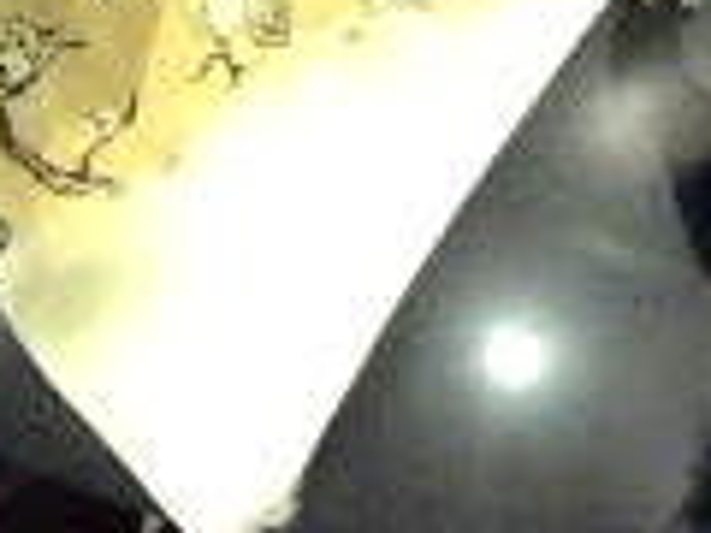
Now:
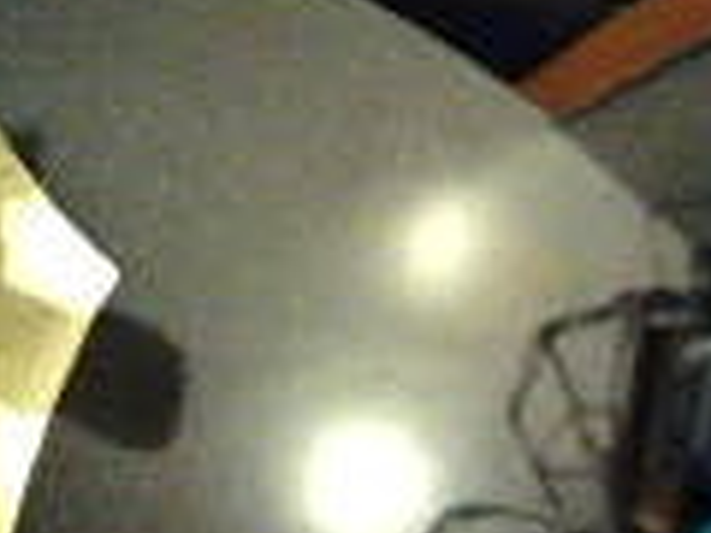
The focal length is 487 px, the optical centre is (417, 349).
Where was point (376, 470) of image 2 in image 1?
out of view
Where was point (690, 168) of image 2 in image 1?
out of view
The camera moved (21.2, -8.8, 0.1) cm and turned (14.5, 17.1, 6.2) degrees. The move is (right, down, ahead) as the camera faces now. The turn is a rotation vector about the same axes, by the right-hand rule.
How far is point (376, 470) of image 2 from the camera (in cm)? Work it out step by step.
In image 1: out of view, so can't triangulate
Depth by eye ≈ 32.7 cm
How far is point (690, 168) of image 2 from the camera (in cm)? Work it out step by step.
In image 1: out of view, so can't triangulate
Depth by eye ≈ 39.5 cm
